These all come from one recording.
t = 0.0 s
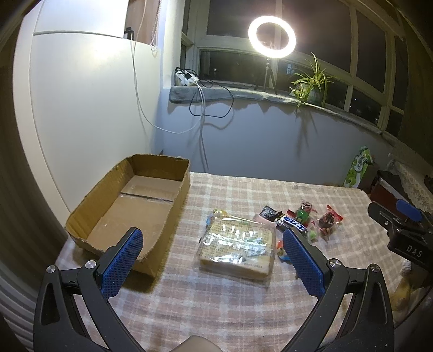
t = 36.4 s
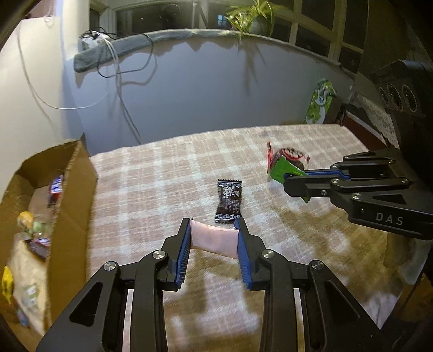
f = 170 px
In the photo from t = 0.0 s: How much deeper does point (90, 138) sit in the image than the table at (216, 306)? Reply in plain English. Subtracting the depth of the table at (216, 306) from that of point (90, 138) gives 0.113 m.
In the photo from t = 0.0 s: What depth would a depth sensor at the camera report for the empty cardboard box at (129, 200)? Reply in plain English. The empty cardboard box at (129, 200) is at a depth of 0.308 m.
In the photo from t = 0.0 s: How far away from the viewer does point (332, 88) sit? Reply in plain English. The camera depth at point (332, 88) is 1.102 m.
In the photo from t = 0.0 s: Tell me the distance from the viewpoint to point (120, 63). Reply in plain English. The distance from the camera to point (120, 63) is 0.309 m.
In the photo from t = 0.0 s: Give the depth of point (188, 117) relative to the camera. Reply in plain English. Along the camera's viewing axis, point (188, 117) is 0.714 m out.
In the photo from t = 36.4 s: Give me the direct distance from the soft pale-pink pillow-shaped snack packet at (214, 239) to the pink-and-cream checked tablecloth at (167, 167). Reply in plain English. Taking depth into account, the soft pale-pink pillow-shaped snack packet at (214, 239) and the pink-and-cream checked tablecloth at (167, 167) are 0.136 m apart.
